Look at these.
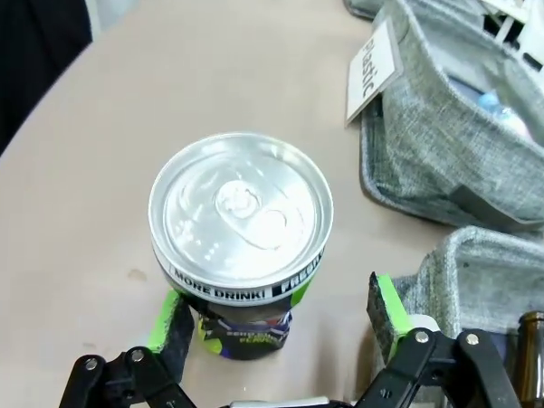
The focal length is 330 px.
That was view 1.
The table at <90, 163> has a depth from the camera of 24.2cm.
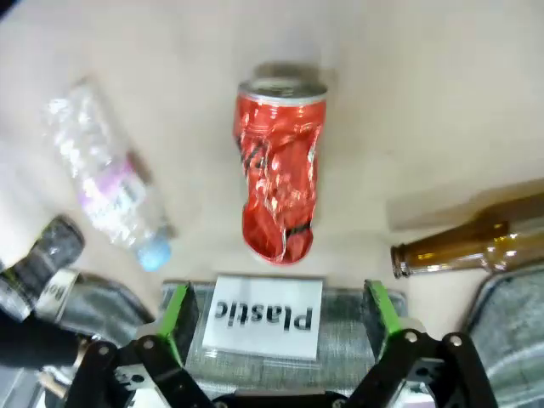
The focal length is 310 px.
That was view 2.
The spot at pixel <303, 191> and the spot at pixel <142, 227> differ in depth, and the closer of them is the spot at pixel <303, 191>.
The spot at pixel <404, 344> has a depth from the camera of 8.9cm.
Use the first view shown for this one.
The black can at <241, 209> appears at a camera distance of 9.2cm.
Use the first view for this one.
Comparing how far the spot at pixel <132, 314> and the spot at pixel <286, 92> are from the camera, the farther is the spot at pixel <286, 92>.
